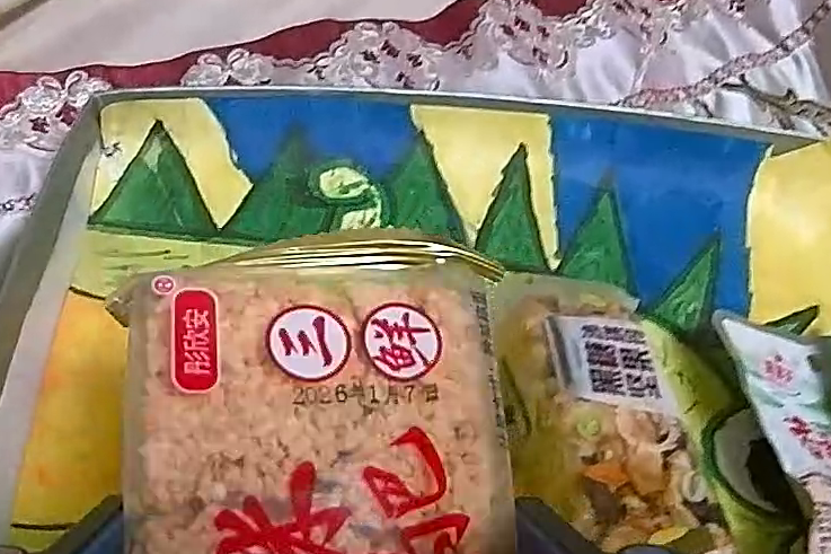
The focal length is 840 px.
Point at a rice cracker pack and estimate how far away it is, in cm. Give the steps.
Pixel: (317, 490)
Endpoints: (121, 492), (514, 483)
Span in pixels = sqrt((514 - 121)^2 + (492 - 483)^2) = 393 px
True span ≈ 7.0 cm
Depth = focal length * true span / span in pixels = 840 * 7.0 / 393 = 15.0 cm
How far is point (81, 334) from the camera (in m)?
0.257
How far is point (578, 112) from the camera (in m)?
0.309
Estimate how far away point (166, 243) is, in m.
0.288
